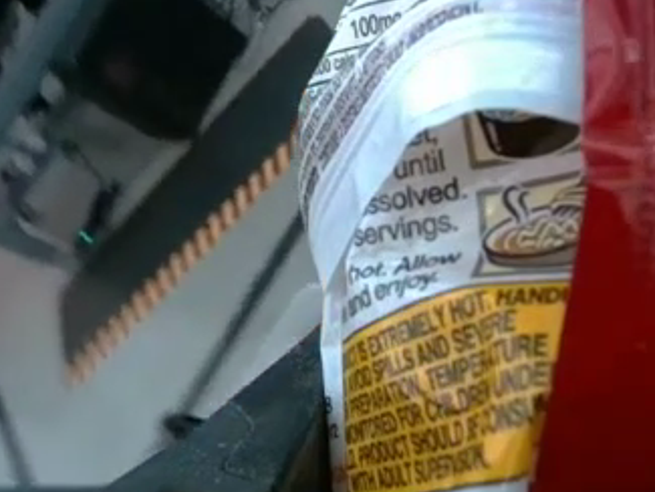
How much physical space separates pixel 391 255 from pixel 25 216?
10.033 ft

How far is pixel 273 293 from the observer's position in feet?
5.933

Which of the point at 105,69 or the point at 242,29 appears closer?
the point at 105,69

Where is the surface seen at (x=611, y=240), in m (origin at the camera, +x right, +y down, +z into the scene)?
(0.027, 0.000, 0.059)

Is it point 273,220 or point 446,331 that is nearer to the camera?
point 446,331

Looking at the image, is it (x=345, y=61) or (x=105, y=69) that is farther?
(x=105, y=69)

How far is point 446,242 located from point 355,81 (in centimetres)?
2.7

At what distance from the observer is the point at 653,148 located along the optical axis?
59 mm

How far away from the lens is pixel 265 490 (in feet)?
0.185

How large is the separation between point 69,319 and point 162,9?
1164 millimetres

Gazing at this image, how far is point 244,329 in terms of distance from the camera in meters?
1.828

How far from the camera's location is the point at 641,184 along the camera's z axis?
58mm

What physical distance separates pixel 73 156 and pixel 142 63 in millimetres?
801

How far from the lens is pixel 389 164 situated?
0.076 meters

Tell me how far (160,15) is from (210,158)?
0.496 metres

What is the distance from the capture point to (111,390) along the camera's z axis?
213.5cm

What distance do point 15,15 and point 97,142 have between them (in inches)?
22.59

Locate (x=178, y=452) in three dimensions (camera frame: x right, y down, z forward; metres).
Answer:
(-0.014, 0.020, 0.065)

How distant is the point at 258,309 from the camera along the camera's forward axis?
182.0 cm

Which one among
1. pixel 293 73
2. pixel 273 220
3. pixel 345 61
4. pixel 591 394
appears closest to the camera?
pixel 591 394

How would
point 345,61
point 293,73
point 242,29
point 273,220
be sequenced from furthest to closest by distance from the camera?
point 242,29, point 293,73, point 273,220, point 345,61

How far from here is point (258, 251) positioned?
6.299 ft

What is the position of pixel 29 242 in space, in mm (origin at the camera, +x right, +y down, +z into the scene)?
(-1112, -12, 2568)
